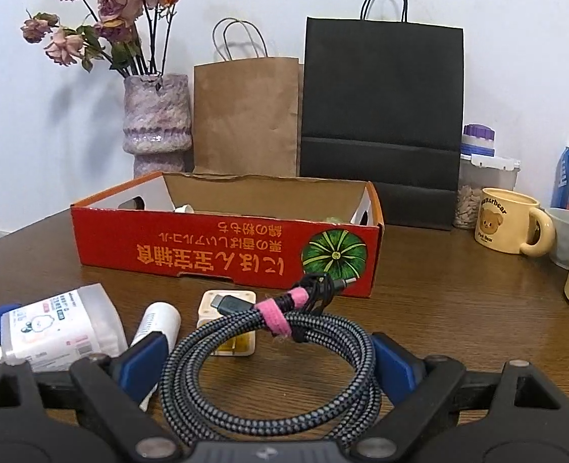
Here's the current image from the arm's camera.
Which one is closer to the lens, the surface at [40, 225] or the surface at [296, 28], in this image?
Looks like the surface at [40, 225].

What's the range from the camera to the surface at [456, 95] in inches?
The depth is 19.8 in.

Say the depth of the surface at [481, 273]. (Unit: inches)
About 15.9 in.

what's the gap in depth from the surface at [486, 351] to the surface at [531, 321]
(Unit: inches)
About 1.5 in further away.

